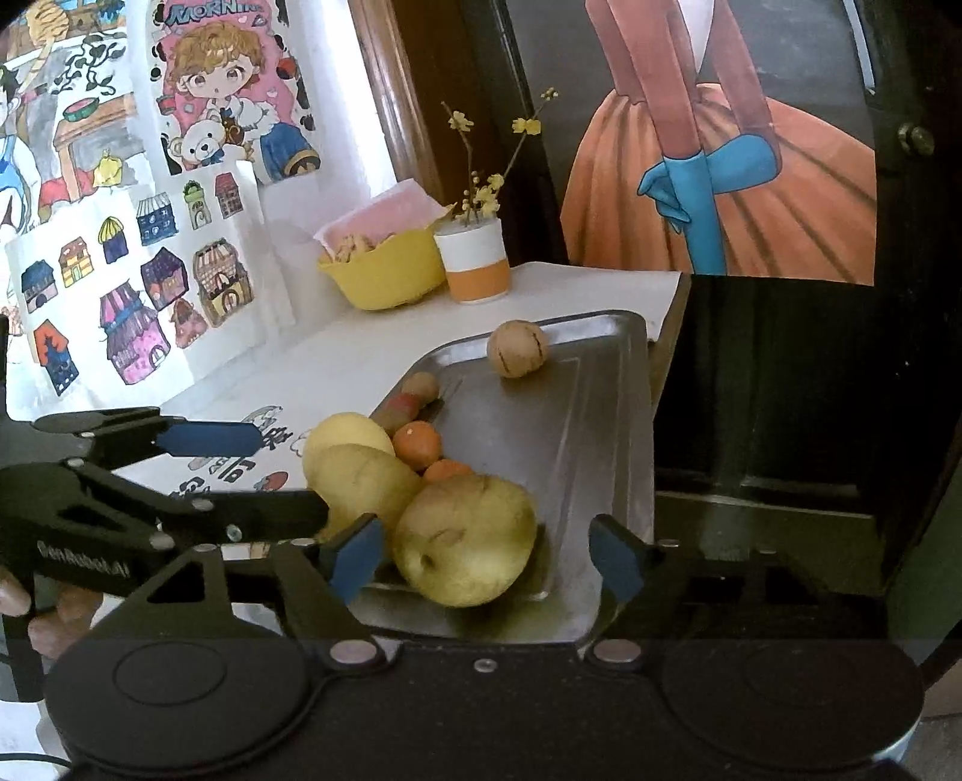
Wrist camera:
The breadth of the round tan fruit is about 4.8cm.
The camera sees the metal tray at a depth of 26.3cm.
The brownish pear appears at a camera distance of 14.5cm.
